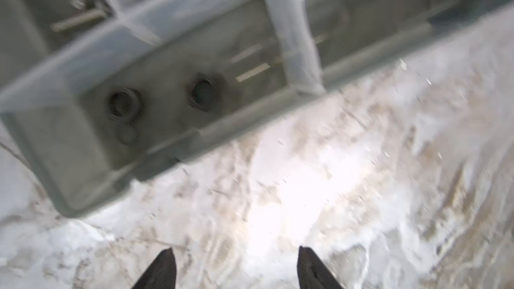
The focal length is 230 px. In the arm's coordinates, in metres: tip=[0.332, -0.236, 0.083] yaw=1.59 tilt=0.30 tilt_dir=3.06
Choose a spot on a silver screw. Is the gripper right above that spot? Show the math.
Silver screw: pixel (98, 13)
Spot straight below the gripper: (232, 189)
Gap right in the image ≈ -0.083 m
Gap up in the image ≈ 0.112 m
Image right, in the arm's axes = (cos(yaw), sin(yaw)) = (cos(1.59), sin(1.59)) = (-0.019, 1.000)
Image up, in the arm's axes = (-sin(yaw), cos(yaw)) = (-1.000, -0.019)
Move = gap right × image right + gap up × image up = -0.083 × (-0.019, 1.000) + 0.112 × (-1.000, -0.019) = (-0.110, -0.085) m
Goal = tip + move = (0.332, -0.236) + (-0.110, -0.085) = (0.222, -0.321) m
Distance to move = √((-0.110)² + (-0.085)²) = 0.139 m
Lined up (within 0.02 m)? 0.139 ≥ 0.02, so no
